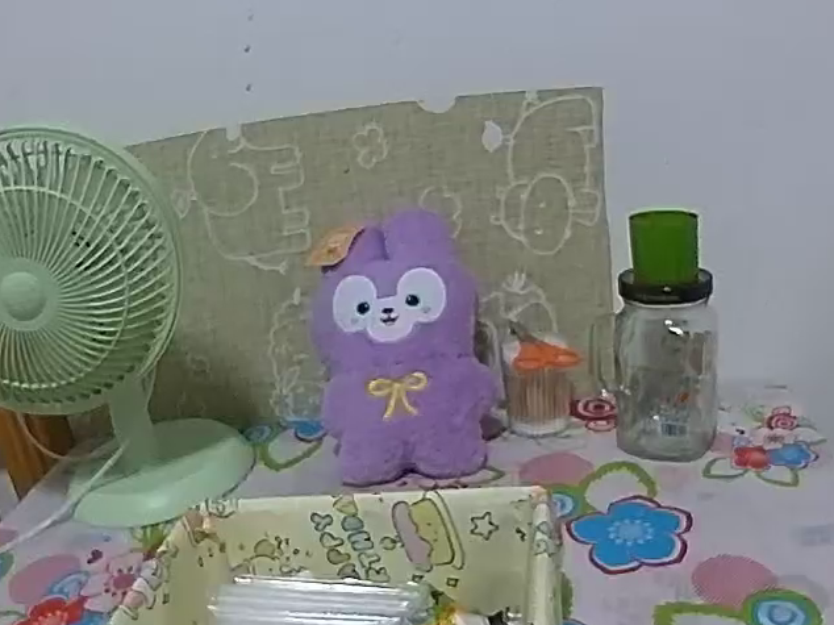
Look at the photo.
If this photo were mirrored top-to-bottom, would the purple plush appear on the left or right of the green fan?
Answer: right
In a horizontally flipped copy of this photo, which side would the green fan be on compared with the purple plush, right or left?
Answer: right
